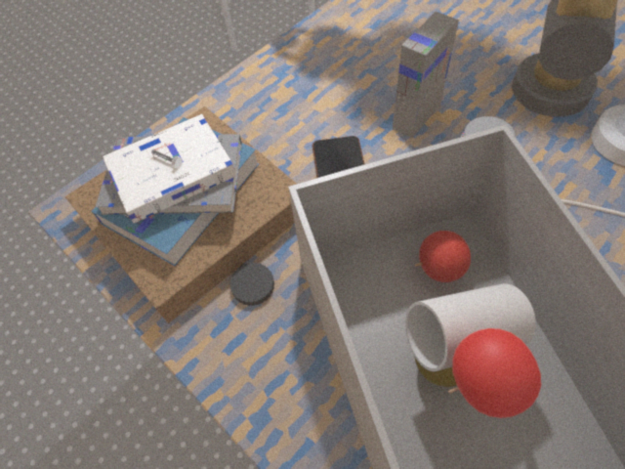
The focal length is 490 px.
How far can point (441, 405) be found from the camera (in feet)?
1.83

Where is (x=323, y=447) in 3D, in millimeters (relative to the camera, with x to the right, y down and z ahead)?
(13, 239, 546)

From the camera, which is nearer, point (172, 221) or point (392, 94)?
point (172, 221)

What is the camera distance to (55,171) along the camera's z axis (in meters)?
1.96

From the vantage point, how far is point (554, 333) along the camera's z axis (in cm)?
57.3

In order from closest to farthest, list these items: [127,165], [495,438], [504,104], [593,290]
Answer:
[593,290], [495,438], [127,165], [504,104]

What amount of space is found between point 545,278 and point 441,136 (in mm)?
308

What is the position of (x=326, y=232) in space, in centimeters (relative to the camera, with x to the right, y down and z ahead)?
(1.8, -0.3, 61.7)

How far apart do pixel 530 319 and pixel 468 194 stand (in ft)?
0.69

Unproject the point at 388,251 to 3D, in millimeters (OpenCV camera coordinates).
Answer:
(104, 24, 669)

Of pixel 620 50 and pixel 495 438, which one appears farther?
pixel 620 50

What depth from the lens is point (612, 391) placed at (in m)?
0.50

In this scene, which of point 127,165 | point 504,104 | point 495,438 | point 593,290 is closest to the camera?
point 593,290

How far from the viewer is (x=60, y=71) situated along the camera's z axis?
2.29 metres

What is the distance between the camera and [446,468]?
0.53 metres

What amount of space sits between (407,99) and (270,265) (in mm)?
319

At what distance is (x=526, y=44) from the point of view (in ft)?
2.88

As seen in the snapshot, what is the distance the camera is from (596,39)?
665 mm

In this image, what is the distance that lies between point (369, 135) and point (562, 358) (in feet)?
1.40

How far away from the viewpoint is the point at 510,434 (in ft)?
1.77

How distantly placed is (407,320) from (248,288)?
227 millimetres

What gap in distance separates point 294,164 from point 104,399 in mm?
1112

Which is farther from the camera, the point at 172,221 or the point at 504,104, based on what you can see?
the point at 504,104
